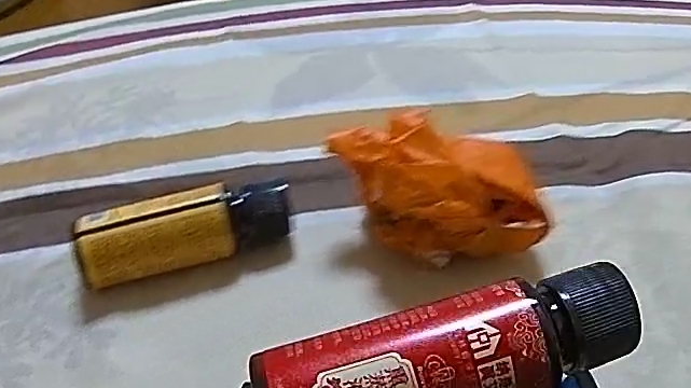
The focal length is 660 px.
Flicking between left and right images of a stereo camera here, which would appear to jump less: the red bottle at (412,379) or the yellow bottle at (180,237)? the yellow bottle
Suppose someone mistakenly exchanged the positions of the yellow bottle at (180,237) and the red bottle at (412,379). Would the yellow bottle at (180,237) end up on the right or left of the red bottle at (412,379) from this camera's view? right
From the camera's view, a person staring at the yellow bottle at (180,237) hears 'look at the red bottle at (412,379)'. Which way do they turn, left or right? right
